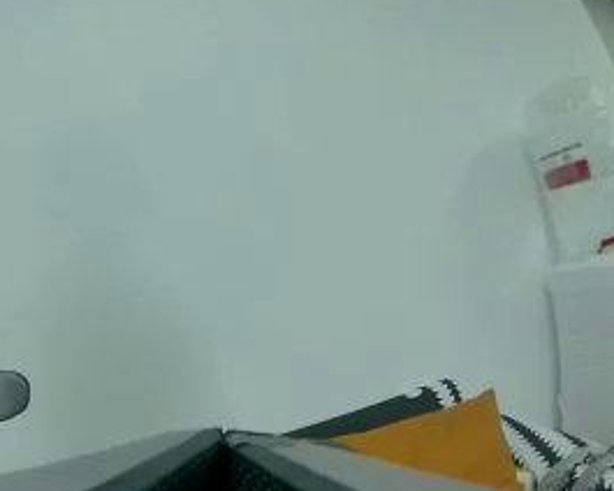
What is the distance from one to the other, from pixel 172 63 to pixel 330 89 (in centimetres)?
41.7

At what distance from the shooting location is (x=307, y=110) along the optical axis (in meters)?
0.886

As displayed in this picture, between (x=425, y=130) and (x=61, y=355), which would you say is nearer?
(x=61, y=355)

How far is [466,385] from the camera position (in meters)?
0.913

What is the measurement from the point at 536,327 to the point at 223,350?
949 mm

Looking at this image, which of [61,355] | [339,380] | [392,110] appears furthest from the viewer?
[392,110]

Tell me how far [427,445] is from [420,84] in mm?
951

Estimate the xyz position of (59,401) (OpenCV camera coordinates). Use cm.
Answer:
(-51.7, 34.0, 58.3)

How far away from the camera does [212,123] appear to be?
2.618ft

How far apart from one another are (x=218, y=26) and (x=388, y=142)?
1.811 feet

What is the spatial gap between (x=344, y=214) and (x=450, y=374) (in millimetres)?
507

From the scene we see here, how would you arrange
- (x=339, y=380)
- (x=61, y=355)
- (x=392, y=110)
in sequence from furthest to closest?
(x=392, y=110)
(x=339, y=380)
(x=61, y=355)

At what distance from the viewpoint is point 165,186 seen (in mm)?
738

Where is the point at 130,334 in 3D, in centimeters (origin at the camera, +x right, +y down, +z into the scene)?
(-36.8, 19.1, 66.2)

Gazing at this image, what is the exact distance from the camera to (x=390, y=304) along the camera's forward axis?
2.864ft

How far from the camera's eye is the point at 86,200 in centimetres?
67.3

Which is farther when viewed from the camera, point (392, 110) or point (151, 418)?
point (392, 110)

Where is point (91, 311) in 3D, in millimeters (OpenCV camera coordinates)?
(-452, 141, 641)

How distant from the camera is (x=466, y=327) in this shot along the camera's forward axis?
37.01 inches

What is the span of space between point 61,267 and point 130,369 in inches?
10.77

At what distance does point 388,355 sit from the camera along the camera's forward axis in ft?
2.790

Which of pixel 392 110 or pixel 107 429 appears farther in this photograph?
pixel 392 110

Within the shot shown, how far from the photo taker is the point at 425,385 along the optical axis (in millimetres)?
866
